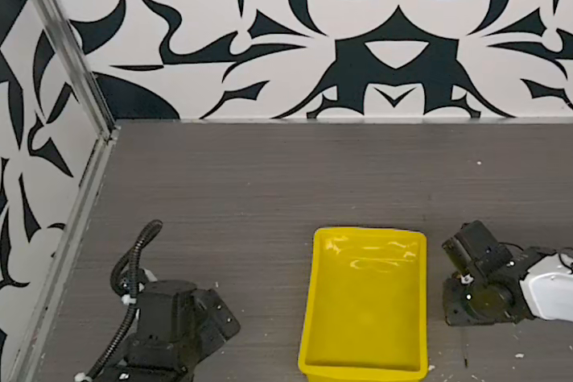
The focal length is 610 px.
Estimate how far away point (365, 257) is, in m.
1.034
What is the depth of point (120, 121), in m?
1.279
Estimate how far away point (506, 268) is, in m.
0.715
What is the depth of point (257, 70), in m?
1.187
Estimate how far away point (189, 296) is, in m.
0.673
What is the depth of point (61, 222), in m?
1.131
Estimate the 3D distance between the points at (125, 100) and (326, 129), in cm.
41.3
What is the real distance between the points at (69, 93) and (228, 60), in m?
0.313
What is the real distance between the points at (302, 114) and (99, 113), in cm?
40.5
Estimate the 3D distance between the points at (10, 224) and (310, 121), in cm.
58.0
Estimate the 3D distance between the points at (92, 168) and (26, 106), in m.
0.241
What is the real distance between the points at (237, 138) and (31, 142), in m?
0.365
